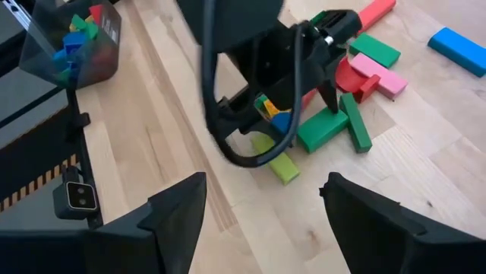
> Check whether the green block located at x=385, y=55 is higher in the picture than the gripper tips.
Yes.
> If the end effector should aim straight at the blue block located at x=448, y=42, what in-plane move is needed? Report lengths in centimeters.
Right by 24.9 centimetres, then up by 6.2 centimetres.
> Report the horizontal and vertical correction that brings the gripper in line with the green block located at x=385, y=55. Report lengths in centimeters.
Right by 17.8 centimetres, then up by 4.5 centimetres.
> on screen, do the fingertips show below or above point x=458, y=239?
Above.
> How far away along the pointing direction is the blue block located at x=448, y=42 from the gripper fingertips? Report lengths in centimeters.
About 23.9 centimetres.
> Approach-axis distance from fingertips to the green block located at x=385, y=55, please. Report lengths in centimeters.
About 25.1 centimetres.
